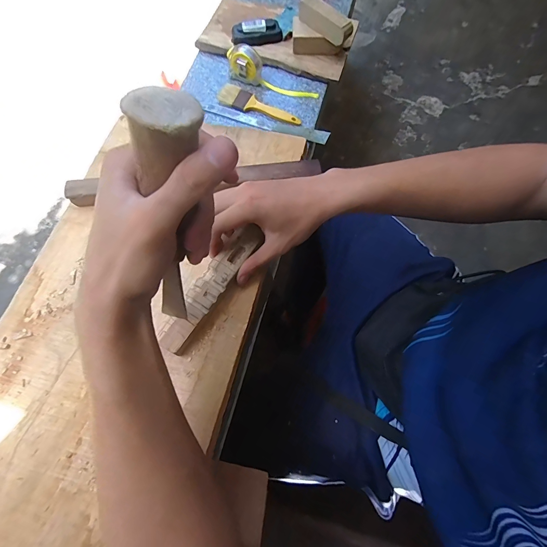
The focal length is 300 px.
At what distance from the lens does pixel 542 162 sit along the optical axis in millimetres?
298

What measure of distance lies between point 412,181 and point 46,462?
45.3 centimetres

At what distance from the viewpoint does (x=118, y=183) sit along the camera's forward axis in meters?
0.168

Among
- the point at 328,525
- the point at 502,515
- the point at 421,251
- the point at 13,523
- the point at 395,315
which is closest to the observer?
the point at 502,515

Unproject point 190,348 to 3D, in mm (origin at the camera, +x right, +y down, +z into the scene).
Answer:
(-89, 80, 321)

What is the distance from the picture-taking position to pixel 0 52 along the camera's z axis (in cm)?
168.2

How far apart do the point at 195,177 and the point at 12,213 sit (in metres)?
1.771

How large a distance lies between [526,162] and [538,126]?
142.9 cm

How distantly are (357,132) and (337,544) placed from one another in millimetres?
1435

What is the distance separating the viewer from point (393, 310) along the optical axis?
0.475m

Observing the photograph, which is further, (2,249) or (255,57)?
(2,249)

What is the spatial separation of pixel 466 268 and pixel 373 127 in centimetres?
71.5

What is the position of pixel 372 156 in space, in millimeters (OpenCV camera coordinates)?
(434, -514, 1317)

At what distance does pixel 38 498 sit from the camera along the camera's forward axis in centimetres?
27.3

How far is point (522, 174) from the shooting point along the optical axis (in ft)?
0.973

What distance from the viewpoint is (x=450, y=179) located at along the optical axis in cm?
30.9

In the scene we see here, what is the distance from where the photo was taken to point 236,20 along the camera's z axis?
0.658 metres

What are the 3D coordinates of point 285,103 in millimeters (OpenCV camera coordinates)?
(24, -344, 607)

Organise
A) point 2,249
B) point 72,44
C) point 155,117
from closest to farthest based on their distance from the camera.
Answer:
point 155,117 < point 2,249 < point 72,44

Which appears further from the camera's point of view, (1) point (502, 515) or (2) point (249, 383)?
(2) point (249, 383)

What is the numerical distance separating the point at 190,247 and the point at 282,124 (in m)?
0.487

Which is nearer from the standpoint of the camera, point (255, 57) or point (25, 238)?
point (255, 57)

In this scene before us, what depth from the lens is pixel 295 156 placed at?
1.356 ft
